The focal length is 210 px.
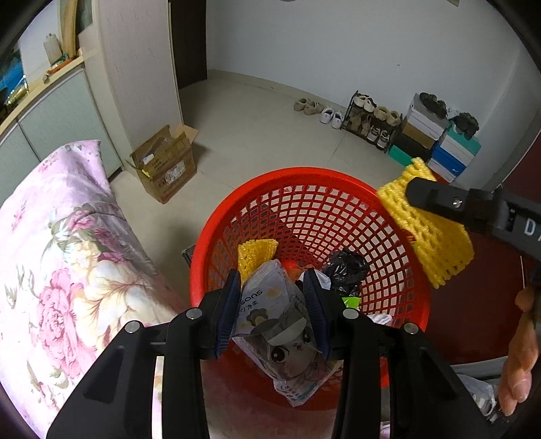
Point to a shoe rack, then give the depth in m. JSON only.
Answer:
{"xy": [369, 121], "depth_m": 1.262}

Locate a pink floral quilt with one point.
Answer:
(61, 270)

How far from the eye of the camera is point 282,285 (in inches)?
4.08

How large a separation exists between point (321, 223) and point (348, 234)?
37 millimetres

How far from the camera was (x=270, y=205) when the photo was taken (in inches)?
8.13

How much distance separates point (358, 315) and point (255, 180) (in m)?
0.140

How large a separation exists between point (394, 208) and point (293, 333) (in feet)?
0.328

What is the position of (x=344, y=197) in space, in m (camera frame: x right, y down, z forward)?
(0.081, -0.029, 0.215)

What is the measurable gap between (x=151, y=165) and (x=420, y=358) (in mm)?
939

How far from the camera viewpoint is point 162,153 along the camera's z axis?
77.6 centimetres

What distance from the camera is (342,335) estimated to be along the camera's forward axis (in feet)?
0.222

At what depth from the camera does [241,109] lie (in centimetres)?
142.9

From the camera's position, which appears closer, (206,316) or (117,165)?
(206,316)

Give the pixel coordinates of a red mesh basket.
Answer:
[325,182]

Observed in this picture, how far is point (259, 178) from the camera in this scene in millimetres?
182

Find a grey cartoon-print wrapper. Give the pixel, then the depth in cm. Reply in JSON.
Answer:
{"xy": [281, 324], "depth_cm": 8.7}

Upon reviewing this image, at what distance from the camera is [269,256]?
0.229m

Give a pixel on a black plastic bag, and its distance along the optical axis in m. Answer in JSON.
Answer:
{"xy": [345, 266], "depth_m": 0.225}

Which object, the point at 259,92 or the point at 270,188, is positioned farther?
the point at 259,92

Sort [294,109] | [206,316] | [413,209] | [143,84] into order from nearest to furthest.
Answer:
[206,316] < [413,209] < [143,84] < [294,109]

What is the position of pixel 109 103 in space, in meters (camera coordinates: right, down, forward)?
(-0.657, -0.496, 0.553)

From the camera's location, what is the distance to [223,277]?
178mm

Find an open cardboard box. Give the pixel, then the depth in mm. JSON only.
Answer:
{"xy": [166, 165], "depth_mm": 820}
